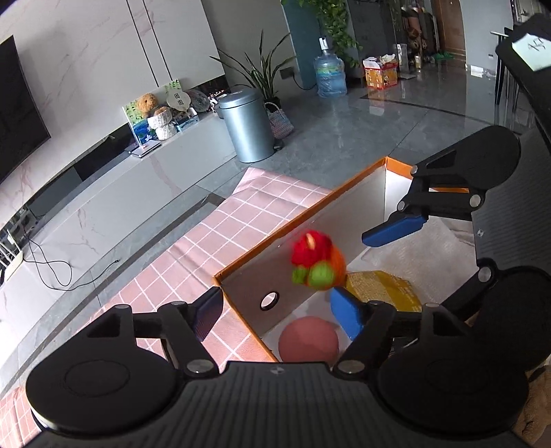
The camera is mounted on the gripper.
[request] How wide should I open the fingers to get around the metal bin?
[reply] 23 centimeters
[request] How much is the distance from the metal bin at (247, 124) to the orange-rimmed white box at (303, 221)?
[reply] 123 centimeters
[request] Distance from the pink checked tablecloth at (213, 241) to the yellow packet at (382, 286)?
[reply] 25 centimeters
